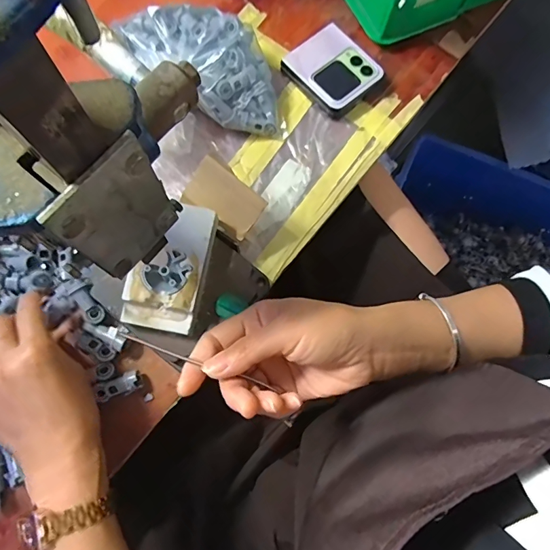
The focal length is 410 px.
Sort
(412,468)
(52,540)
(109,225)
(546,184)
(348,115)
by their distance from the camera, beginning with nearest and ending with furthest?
1. (109,225)
2. (412,468)
3. (52,540)
4. (348,115)
5. (546,184)

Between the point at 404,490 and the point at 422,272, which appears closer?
the point at 404,490

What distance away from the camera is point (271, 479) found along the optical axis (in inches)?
17.48

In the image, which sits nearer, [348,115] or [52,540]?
[52,540]

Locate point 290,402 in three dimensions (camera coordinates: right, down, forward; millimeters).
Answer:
(9, 78, 250)

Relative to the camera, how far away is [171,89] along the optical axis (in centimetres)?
21.7

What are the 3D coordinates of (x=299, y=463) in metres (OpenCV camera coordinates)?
(0.026, 0.203, 0.441)

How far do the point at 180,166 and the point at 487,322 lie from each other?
323 millimetres

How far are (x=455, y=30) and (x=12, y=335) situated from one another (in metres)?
0.568

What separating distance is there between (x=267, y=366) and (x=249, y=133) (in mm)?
262

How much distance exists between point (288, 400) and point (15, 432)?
19.5cm

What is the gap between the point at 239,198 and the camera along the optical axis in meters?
0.372

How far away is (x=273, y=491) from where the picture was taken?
1.416ft

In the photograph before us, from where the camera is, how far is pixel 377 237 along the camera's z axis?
47.4cm

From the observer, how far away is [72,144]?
5.94 inches

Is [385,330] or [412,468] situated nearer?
[412,468]

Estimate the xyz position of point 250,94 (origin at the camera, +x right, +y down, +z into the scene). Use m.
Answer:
(-0.025, -0.184, 0.416)

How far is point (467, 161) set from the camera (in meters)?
0.957

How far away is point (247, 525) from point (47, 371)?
261 mm

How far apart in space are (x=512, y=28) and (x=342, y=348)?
3.637 feet

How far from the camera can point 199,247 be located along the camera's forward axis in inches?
13.63

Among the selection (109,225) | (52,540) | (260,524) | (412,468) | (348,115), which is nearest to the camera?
(109,225)

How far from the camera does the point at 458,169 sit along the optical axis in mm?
982
